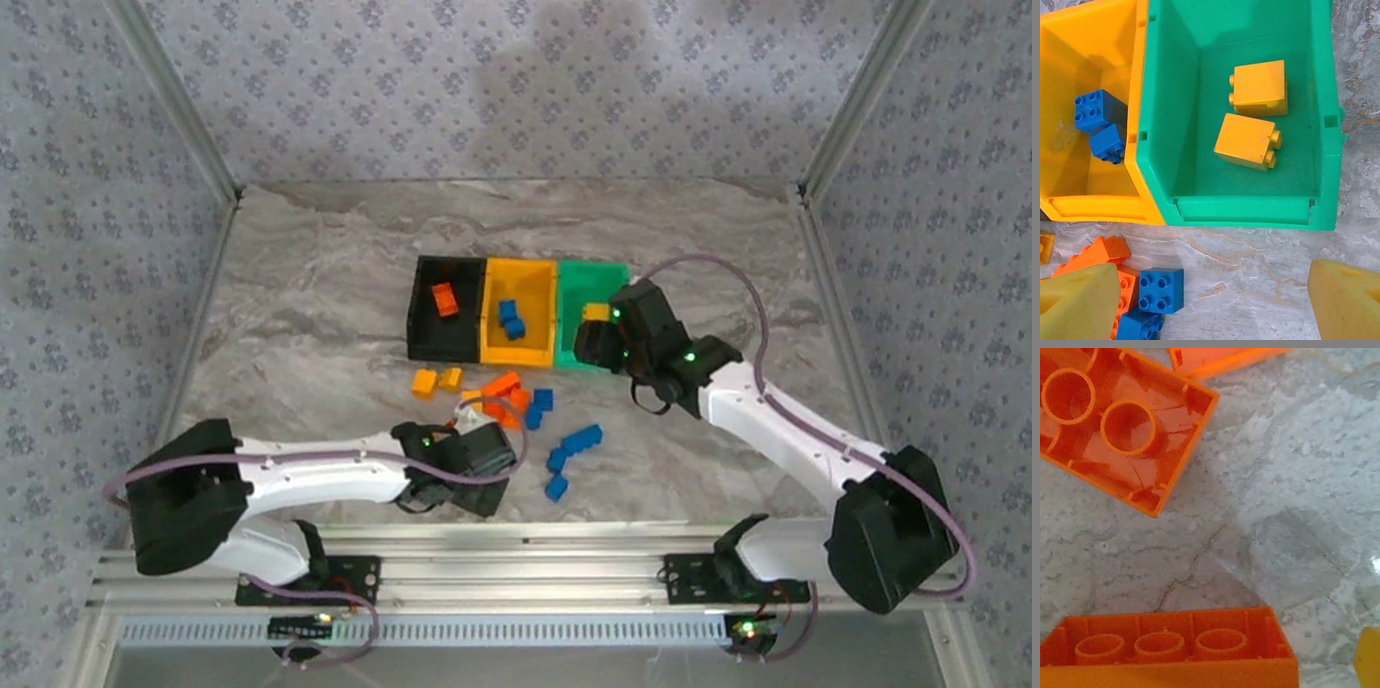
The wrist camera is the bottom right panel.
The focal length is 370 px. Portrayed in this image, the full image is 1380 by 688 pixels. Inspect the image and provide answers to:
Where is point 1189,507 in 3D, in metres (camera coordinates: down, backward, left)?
(-0.003, -0.106, 0.006)

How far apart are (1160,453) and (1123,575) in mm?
39

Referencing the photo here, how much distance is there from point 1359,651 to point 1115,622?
66mm

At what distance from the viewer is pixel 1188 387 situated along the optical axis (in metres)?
0.081

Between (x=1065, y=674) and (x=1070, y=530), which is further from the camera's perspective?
(x=1070, y=530)

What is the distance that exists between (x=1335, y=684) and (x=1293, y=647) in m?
0.017

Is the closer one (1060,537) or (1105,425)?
(1105,425)

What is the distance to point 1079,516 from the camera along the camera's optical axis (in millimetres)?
106

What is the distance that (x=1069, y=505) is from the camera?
0.347 feet

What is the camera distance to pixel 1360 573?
0.110 metres

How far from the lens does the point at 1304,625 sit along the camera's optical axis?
0.111 meters

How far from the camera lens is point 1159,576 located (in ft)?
0.357

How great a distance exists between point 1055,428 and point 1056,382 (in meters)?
0.019

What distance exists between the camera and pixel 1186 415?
0.333ft

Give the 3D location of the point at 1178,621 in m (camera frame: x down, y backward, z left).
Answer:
(0.030, -0.107, 0.009)

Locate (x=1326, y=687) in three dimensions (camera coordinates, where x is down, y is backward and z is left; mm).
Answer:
(51, -114, -34)

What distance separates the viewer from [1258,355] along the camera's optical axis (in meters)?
0.091

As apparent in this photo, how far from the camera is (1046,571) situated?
0.108 meters

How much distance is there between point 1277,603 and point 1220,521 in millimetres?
30

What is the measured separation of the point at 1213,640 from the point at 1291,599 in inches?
1.05

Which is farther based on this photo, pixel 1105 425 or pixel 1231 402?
pixel 1231 402
